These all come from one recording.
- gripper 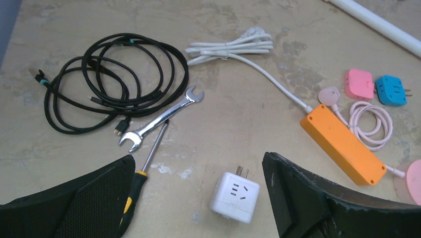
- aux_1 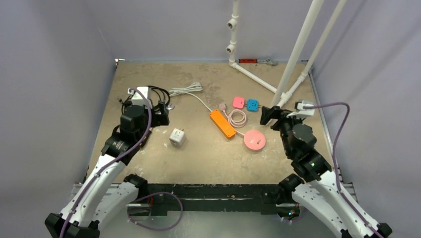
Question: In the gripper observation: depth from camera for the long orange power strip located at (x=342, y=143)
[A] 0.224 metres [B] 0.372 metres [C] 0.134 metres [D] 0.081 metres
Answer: B

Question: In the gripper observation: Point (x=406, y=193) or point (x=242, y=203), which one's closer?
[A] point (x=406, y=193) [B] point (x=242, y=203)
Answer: B

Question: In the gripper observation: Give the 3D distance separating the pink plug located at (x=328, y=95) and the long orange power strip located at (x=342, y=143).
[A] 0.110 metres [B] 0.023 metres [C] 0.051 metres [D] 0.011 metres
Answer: A

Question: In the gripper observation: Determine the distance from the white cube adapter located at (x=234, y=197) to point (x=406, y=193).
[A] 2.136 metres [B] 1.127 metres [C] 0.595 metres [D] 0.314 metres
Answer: D

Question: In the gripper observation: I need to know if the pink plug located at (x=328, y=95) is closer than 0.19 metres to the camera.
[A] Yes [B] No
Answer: B

